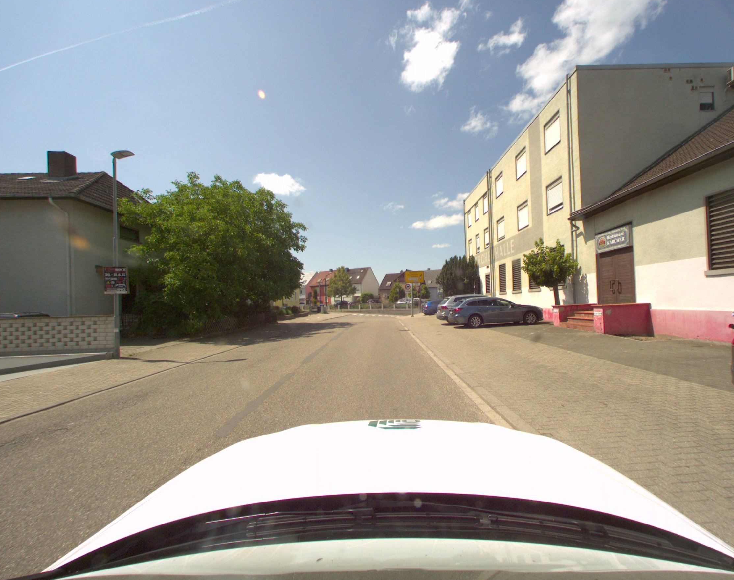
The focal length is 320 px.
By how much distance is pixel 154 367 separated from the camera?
30.7 feet

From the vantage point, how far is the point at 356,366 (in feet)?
24.7

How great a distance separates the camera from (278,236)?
24.3 metres

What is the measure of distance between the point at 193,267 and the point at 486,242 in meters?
21.7

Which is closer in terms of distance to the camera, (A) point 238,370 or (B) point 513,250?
(A) point 238,370

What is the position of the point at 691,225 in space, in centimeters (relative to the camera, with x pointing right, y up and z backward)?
(948, 186, -866)

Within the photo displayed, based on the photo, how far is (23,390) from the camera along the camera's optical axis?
23.0 ft

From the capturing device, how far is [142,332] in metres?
16.2

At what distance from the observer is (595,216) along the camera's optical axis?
12753 millimetres

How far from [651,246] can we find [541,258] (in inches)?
167

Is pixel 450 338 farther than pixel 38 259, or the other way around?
pixel 38 259

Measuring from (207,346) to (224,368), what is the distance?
5.97 m

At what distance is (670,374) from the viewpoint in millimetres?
5207

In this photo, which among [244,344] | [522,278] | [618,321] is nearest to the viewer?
[618,321]

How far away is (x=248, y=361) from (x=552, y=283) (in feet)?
42.5

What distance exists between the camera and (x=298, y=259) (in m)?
23.0

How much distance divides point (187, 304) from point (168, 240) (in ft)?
9.90

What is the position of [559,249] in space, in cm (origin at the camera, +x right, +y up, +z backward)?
(996, 208, -1579)

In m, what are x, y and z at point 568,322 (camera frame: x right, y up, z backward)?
(8.26, -1.30, -12.40)

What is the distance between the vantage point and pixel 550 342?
9.42 metres

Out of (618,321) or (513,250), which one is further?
(513,250)

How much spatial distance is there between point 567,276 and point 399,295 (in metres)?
63.6

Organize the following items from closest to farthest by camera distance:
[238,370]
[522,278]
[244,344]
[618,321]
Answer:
[238,370] < [618,321] < [244,344] < [522,278]
